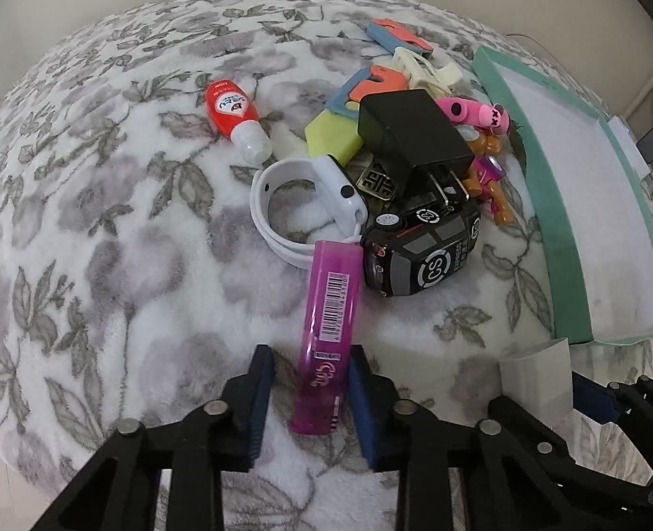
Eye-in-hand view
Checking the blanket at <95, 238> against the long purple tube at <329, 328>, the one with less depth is the long purple tube.
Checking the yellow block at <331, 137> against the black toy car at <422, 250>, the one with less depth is the black toy car.
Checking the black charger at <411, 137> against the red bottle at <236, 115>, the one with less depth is the black charger.
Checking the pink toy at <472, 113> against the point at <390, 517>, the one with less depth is the point at <390, 517>.
